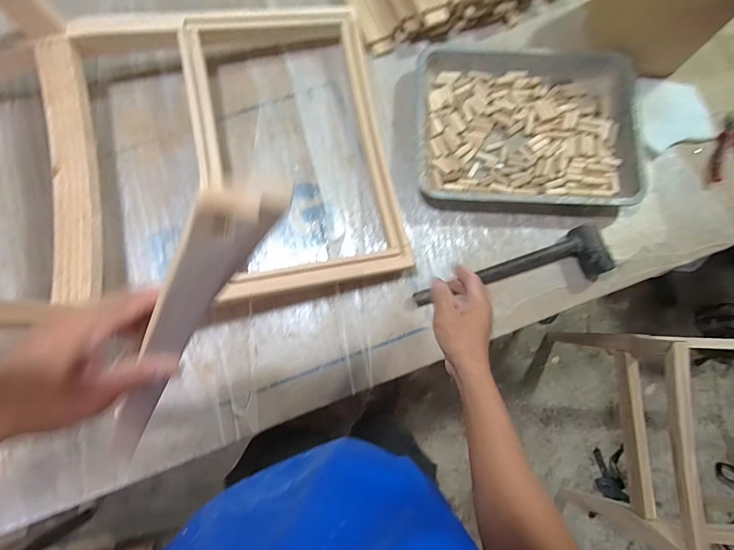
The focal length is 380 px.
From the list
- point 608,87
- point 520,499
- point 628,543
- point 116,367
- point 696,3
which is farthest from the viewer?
point 628,543

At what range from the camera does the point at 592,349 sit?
53.03 inches

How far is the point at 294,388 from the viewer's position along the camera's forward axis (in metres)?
0.62

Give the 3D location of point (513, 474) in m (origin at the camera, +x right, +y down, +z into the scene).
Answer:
(0.146, 0.198, 0.378)

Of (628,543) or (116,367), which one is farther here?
(628,543)

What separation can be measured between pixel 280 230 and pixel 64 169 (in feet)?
1.09

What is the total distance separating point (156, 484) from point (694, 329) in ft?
6.46

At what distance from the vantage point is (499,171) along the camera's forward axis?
67.2cm

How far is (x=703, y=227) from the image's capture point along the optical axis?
66.2 cm

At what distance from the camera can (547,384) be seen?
1.36 meters

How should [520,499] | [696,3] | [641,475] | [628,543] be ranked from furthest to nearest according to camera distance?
[628,543]
[641,475]
[696,3]
[520,499]

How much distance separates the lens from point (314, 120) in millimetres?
697

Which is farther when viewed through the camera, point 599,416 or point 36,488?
point 599,416

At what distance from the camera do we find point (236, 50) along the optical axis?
71.3 cm

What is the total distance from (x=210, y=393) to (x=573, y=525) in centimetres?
127.8

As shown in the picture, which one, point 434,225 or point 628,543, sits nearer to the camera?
point 434,225

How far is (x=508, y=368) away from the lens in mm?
1385

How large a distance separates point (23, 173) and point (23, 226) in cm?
9.4

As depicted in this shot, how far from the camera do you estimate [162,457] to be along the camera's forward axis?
0.60 meters

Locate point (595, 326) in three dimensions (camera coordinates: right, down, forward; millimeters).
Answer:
(831, 189, 1385)

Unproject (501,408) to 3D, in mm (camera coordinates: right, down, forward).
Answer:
(147, 147, 417)

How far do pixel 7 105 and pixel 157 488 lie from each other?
123.1 cm

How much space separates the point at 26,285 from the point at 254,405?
434mm
